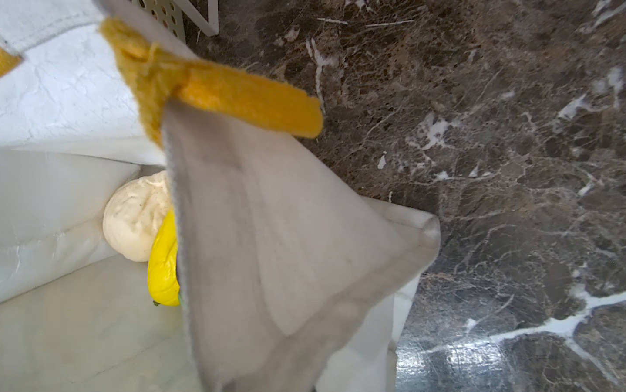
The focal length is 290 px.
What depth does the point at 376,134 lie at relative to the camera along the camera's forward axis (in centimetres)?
27.0

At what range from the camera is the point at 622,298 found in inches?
8.91

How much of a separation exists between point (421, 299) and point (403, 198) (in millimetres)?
80

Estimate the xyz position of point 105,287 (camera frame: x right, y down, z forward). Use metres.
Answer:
(-0.188, 0.077, 0.243)

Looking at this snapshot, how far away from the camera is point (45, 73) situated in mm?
101

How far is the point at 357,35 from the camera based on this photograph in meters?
0.28

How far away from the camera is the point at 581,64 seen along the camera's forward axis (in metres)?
0.24

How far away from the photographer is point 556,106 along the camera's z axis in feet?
0.79

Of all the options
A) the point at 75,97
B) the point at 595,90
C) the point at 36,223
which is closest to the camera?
the point at 75,97

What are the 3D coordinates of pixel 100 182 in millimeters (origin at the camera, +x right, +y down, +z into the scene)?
(-195, -12, 249)

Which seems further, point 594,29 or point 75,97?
point 594,29

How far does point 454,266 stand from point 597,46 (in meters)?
0.18

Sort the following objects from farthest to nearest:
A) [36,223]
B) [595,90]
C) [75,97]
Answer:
[595,90], [36,223], [75,97]

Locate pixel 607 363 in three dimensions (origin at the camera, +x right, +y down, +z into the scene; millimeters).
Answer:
(205, 111, 226)

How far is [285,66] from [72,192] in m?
0.22

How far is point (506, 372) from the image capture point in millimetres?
239

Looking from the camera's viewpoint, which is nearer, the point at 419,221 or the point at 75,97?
the point at 75,97

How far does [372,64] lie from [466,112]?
0.284ft

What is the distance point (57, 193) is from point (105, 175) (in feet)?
0.14

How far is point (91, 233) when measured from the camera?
0.24m

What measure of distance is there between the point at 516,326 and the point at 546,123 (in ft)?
0.48

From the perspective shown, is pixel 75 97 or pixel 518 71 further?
pixel 518 71

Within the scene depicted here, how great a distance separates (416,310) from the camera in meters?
0.26
